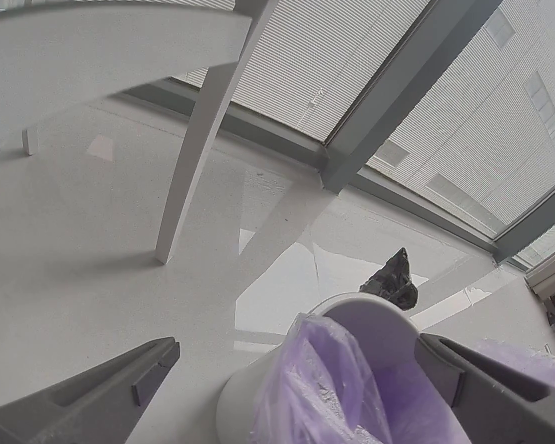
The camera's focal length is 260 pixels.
the spot at (485, 94) range from camera: 66.5 cm
camera proximity the spot at (81, 280) vs the spot at (477, 313): The spot at (81, 280)
the spot at (389, 60) depth (from camera): 60.1 cm
distance from camera to the spot at (109, 169): 44.9 cm
the spot at (117, 87) range from camera: 9.7 cm
